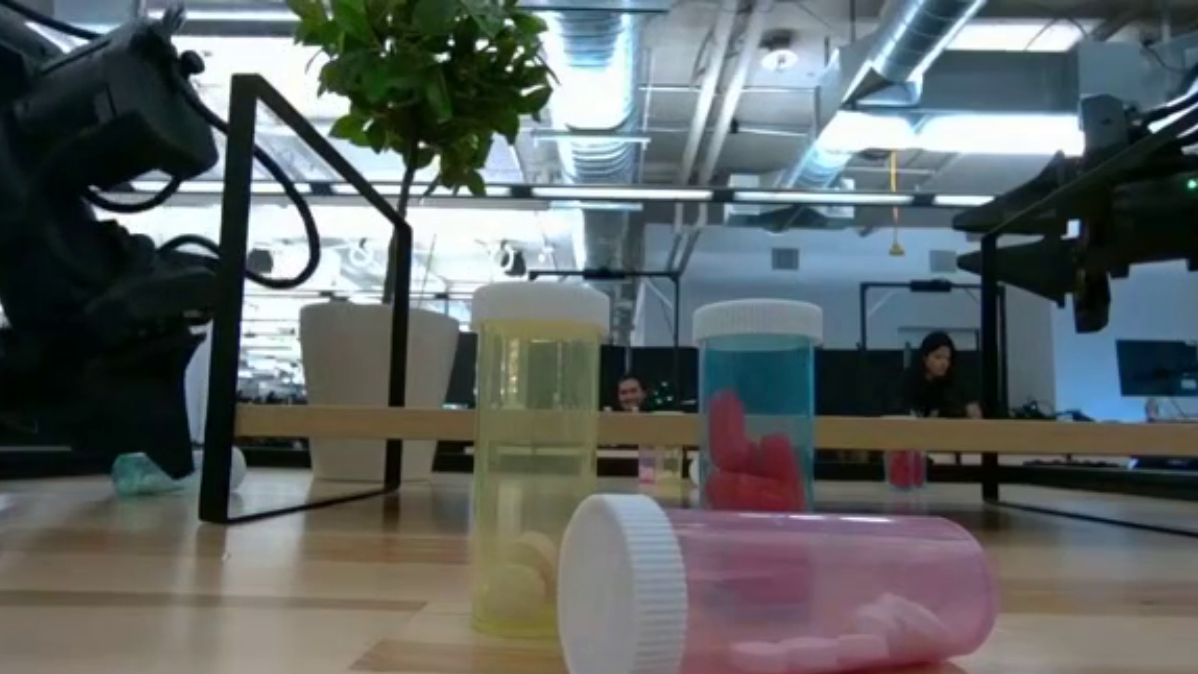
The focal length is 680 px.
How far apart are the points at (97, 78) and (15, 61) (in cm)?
5.0
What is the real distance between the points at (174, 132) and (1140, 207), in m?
0.565
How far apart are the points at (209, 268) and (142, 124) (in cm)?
7.4
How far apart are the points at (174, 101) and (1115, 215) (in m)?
0.560
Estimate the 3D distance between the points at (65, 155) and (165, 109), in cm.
5.3
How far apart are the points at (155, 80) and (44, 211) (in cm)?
8.9
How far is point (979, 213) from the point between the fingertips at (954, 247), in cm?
3.6
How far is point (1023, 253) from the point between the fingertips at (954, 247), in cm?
5.2
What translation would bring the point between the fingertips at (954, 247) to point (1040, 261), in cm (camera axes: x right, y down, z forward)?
5.8, 1.3, -1.0
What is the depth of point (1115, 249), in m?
0.447
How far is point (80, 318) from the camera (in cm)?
31.7
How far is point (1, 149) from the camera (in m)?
0.339
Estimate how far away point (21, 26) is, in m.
0.368
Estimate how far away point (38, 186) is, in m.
0.346
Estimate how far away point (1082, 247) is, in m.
0.482
